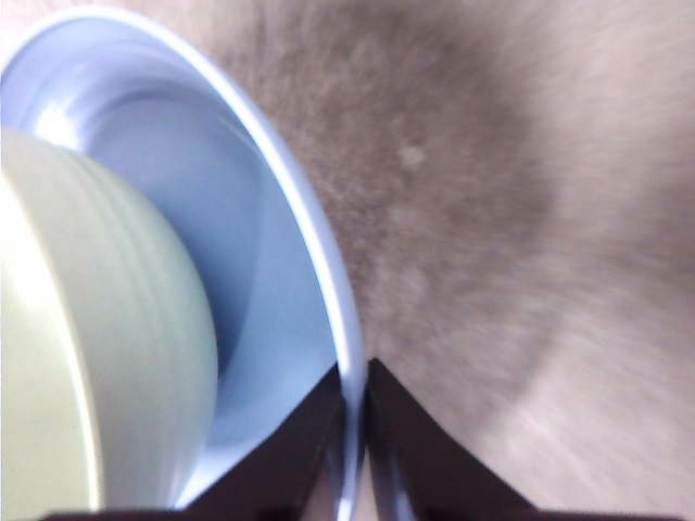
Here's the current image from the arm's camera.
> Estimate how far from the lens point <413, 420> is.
Point <413, 420> sits about 9 centimeters away.
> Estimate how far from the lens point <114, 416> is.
Point <114, 416> sits about 10 centimeters away.
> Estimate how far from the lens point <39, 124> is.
Point <39, 124> sits about 18 centimeters away.
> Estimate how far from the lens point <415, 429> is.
Point <415, 429> sits about 9 centimeters away.
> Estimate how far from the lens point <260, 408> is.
Point <260, 408> sits about 15 centimeters away.
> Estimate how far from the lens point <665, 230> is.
Point <665, 230> sits about 13 centimeters away.
